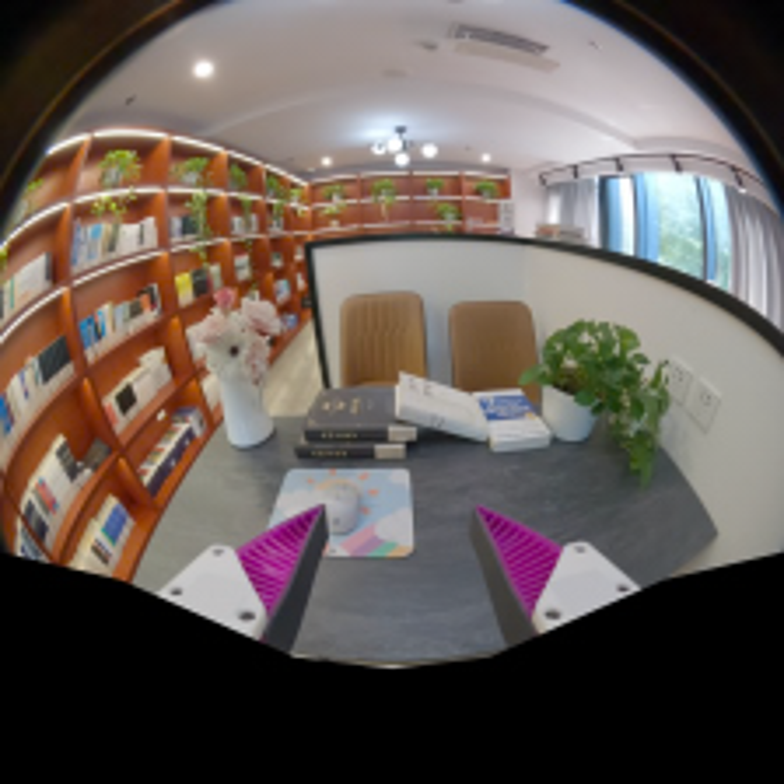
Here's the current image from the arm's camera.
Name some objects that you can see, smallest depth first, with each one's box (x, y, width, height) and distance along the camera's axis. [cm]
1. green potted plant: [518, 318, 150, 168]; 45.4 cm
2. colorful mouse pad: [270, 469, 143, 87]; 48.7 cm
3. white computer mouse: [315, 480, 45, 56]; 49.2 cm
4. white flower vase: [542, 385, 53, 56]; 58.5 cm
5. black book: [294, 438, 112, 20]; 62.2 cm
6. white book: [396, 371, 94, 70]; 63.5 cm
7. white flower vase: [220, 378, 53, 70]; 65.3 cm
8. black book: [304, 385, 112, 59]; 65.9 cm
9. brown chair: [448, 301, 94, 101]; 123.5 cm
10. brown chair: [340, 290, 87, 95]; 146.3 cm
11. green potted plant: [228, 164, 20, 28]; 193.3 cm
12. gray curtain: [546, 178, 52, 67]; 287.3 cm
13. green potted plant: [476, 178, 24, 22]; 382.0 cm
14. green potted plant: [424, 178, 20, 18]; 388.8 cm
15. green potted plant: [371, 178, 25, 42]; 391.2 cm

